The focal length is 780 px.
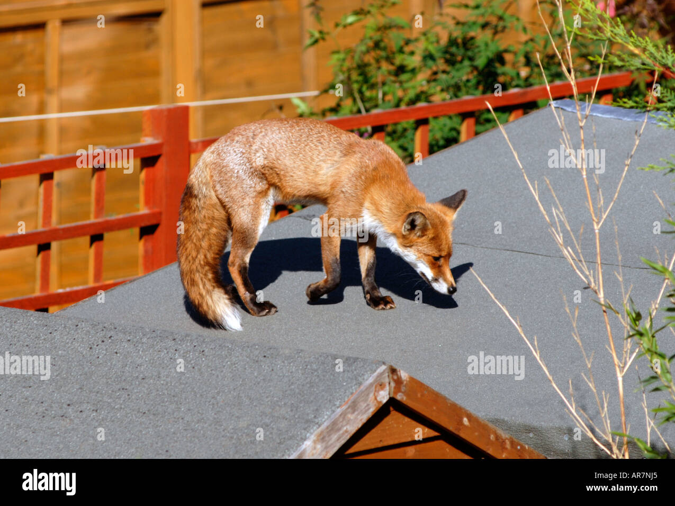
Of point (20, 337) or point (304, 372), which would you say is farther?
point (20, 337)

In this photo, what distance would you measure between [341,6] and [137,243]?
147 inches

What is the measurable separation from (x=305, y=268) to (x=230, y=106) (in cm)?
408

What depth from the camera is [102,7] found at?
8782 mm

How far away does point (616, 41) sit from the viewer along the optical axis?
2.90m

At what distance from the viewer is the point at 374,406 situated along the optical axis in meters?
2.61

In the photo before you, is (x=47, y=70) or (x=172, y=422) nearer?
(x=172, y=422)

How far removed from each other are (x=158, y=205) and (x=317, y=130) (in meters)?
1.85

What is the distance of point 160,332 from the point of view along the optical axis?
3530 mm

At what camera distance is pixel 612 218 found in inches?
231

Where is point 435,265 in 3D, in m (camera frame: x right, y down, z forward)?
(0.58, 0.07, 4.63)

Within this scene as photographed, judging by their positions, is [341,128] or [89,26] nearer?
[341,128]

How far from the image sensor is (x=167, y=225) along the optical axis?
20.4 ft

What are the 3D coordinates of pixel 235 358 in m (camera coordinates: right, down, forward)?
(-0.41, 0.43, 3.17)

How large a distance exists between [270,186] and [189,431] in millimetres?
2299

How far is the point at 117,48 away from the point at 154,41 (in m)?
0.42

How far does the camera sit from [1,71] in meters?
8.77

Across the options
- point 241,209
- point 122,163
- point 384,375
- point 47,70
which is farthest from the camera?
point 47,70

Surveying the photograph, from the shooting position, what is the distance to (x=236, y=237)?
4.65 metres

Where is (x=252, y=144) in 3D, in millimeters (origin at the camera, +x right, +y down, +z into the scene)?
(-517, -660, 4756)

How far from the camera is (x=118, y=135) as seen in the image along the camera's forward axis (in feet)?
29.6

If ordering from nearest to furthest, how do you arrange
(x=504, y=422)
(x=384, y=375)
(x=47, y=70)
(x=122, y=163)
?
(x=384, y=375) → (x=504, y=422) → (x=122, y=163) → (x=47, y=70)

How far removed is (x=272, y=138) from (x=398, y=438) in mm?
2500
